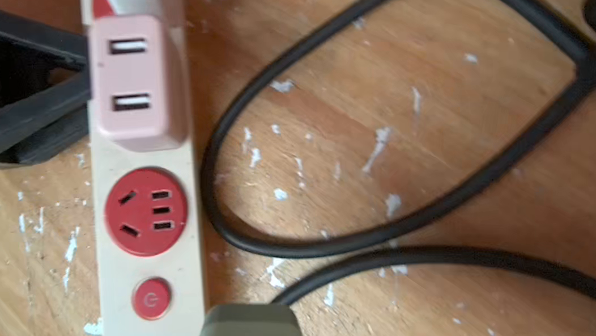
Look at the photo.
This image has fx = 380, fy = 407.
Is the red socket seen at 147,213 too wide for a parallel gripper with a 5.4 cm stroke? Return a boolean. Answer: false
Assuming the camera doesn't move, which way should the red socket seen at 147,213 be pushed sideways so it sits in the horizontal centre of the image? Answer: right
Keeping the camera still, which direction would the pink plug seen at 130,84 have to move to be centred left-to-right in the image? Answer left or right. Answer: right
Image-space vertical direction needed to move the pink plug seen at 130,84 onto the red socket seen at 147,213: up or down? Answer: down
